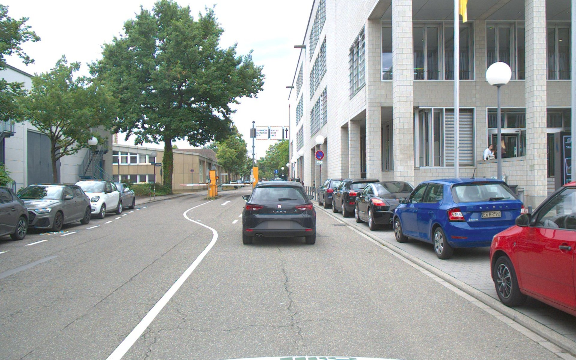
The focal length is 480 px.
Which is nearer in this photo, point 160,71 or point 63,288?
point 63,288

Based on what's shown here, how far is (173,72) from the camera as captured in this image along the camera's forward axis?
137ft

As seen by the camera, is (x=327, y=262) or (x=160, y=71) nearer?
(x=327, y=262)

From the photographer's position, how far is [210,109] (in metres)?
47.5

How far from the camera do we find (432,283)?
23.8 ft

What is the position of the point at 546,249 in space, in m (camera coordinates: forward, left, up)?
(5.06, -2.65, -0.72)

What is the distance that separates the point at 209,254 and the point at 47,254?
3581 millimetres

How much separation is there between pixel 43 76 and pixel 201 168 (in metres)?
43.6

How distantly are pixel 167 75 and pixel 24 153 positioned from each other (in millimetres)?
13103

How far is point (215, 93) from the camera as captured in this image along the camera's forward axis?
41929mm

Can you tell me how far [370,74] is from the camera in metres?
24.4

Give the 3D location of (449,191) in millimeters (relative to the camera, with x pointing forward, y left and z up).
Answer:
(9227, -2990, -256)

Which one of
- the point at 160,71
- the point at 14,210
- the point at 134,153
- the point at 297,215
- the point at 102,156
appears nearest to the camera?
the point at 297,215

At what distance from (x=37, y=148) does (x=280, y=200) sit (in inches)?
1262

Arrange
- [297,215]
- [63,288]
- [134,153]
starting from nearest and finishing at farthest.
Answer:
1. [63,288]
2. [297,215]
3. [134,153]

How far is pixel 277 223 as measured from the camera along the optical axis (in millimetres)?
10365

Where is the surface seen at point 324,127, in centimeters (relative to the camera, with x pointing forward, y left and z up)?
(4298, -283, 424)

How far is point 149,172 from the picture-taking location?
66.0 m

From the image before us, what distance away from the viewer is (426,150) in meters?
27.5

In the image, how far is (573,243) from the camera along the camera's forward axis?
15.2 feet

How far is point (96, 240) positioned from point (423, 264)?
8.49 meters

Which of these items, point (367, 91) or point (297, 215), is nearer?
point (297, 215)

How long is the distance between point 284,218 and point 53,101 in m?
21.3
